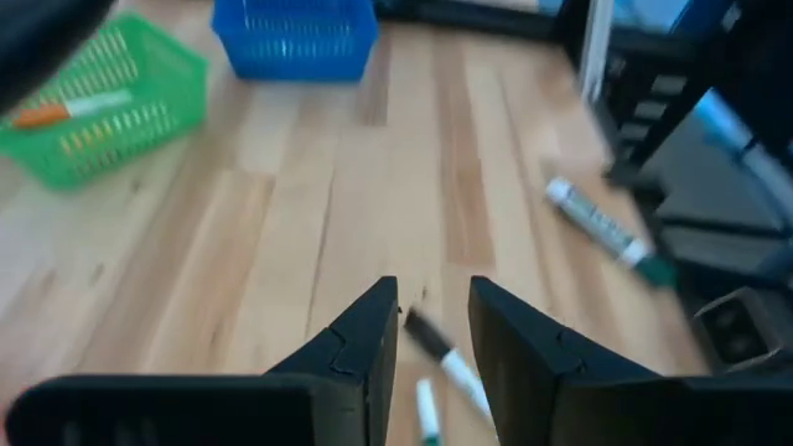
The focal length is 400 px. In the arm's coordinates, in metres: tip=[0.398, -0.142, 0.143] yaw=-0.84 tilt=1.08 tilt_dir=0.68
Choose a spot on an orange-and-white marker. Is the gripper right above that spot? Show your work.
Orange-and-white marker: pixel (51, 113)
Where the gripper would land: (390, 443)
Error right in the picture ≈ -0.284 m
Error up in the picture ≈ 0.225 m
Picture right, in the arm's axes = (cos(yaw), sin(yaw)) = (cos(-0.84), sin(-0.84)) = (0.667, -0.745)
Picture up, in the arm's axes = (-sin(yaw), cos(yaw)) = (0.745, 0.667)
Move = error right * picture right + error up * picture up = -0.284 * (0.667, -0.745) + 0.225 * (0.745, 0.667) = (-0.022, 0.362) m
New position = tip + move = (0.398, -0.142) + (-0.022, 0.362) = (0.376, 0.220) m
Length of the move = sqrt((-0.022)^2 + 0.362^2) = 0.363 m
Lined up (within 0.02 m)? 0.363 >= 0.02, so no
